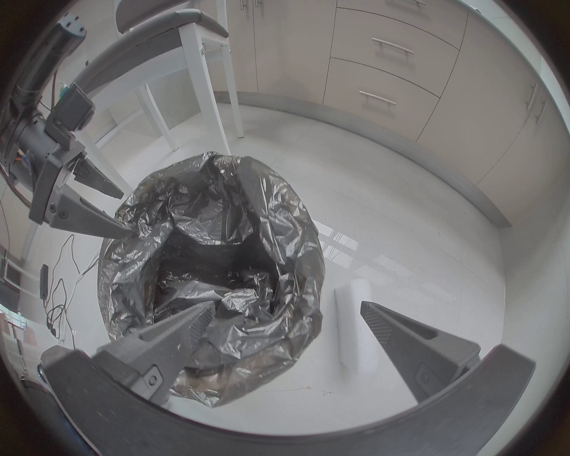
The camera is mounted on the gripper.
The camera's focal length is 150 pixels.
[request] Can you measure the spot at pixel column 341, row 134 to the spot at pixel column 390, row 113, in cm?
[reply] Close to 25.4 centimetres.
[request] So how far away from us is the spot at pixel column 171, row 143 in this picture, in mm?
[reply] 544 millimetres or so.
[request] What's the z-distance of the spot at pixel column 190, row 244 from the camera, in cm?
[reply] Close to 17.8 centimetres.
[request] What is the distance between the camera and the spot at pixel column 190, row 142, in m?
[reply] The depth is 0.616 metres.
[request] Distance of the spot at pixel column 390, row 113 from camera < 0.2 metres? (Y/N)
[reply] N.
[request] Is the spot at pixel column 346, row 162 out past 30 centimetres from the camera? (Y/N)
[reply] Y.
